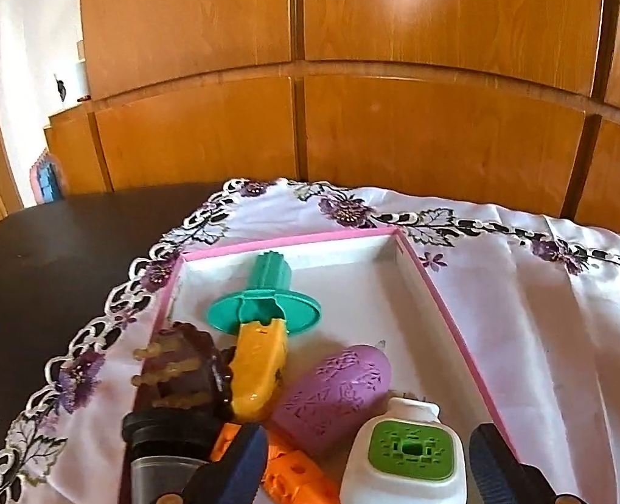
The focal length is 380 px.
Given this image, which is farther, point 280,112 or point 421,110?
point 280,112

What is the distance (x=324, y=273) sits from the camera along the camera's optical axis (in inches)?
12.18

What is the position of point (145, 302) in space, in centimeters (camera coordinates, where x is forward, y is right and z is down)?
(31.0, -14.7, 3.8)

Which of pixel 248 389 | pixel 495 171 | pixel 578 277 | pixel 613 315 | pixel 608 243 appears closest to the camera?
pixel 248 389

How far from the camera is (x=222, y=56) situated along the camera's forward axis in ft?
1.519

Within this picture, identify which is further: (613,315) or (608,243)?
(608,243)

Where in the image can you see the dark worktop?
(5, 269)

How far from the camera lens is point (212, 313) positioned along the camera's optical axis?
0.244 meters

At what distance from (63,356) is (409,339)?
287 millimetres

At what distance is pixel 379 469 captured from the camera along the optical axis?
0.391 ft

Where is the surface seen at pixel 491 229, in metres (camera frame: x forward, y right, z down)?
(0.367, 0.191, -0.030)

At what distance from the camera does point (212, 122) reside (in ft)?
1.715

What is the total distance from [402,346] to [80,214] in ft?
1.870

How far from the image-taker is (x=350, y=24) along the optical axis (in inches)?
15.84

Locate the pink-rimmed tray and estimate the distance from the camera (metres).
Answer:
(449,324), 0.212 metres

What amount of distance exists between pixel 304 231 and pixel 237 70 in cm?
27.5

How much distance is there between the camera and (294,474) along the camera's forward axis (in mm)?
146

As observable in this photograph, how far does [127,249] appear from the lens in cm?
40.6

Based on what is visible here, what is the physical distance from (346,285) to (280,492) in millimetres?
175
